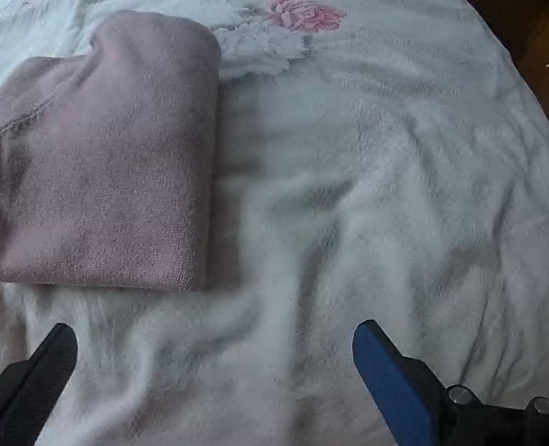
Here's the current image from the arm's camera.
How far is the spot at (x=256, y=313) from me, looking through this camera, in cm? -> Looks like 27.7 cm.
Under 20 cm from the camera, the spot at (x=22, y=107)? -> nope
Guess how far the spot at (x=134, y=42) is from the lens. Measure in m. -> I'd estimate 0.300 m.
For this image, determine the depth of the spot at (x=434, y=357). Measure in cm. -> The spot at (x=434, y=357) sits about 27.8 cm away.
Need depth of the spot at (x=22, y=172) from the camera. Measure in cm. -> 25.1 cm, roughly.
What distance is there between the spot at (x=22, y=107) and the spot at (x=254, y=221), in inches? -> I'd say 10.5 in.
